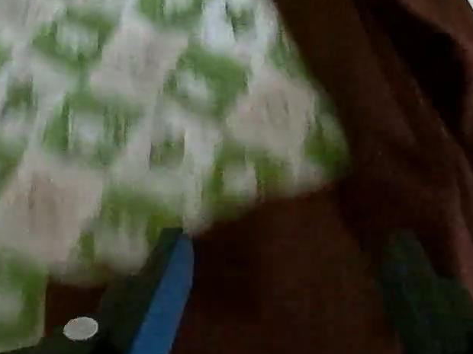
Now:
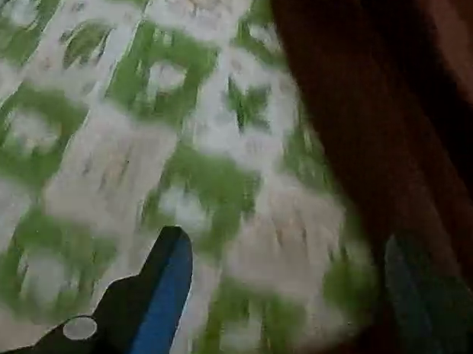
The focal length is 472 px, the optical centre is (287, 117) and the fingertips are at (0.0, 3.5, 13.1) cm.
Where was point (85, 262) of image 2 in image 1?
[118, 124]
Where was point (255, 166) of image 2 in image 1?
[246, 60]
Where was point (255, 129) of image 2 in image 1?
[246, 35]
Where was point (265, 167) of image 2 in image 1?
[254, 61]
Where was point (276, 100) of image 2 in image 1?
[261, 16]
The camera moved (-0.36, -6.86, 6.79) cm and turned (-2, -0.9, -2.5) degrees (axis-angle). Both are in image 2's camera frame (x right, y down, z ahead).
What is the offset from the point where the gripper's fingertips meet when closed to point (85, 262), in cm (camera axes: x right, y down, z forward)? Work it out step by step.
Match in image 1: (118, 124)
Lens distortion: too large to triangulate
Depth ≈ 17.7 cm
Right of the camera ≈ -8.4 cm
Down from the camera ≈ 6.0 cm
From the fingertips = (right, down, depth) − fingertips = (-8.4, 6.0, 17.7) − (0.0, 3.5, 13.1) = (-8.4, 2.5, 4.6) cm
Would closing now pinch that exact spot? no
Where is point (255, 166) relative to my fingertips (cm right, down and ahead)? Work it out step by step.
Match in image 1: (246, 60)
Lens distortion: small
With the camera's turn undone = (246, 60) rotated by (2, 0.9, 2.5) degrees = (256, 42)
Parallax in y = 42 − 166 = -124 px
Pixels from centre = 42 − 117 = -75 px
Depth = (focal length × move down − pixels from centre × move ahead) / parallax = (472 × (-6.86) − (-75) × 6.79) / (-124) = (-3237.92 − (-509.25)) / (-124) = -2728.67 / (-124) = 22.0 cm
Right of the camera = (x − centre x) × depth / focal length = (255 − 287) × 22.0 / 472 = -1.5 cm
Down from the camera = (y − centre y) × depth / focal length = (166 − 117) × 22.0 / 472 = 2.3 cm
From the fingertips = (right, down, depth) − fingertips = (-1.5, 2.3, 22.0) − (0.0, 3.5, 13.1) = (-1.5, -1.2, 8.9) cm
Would closing now pinch that exact spot? no
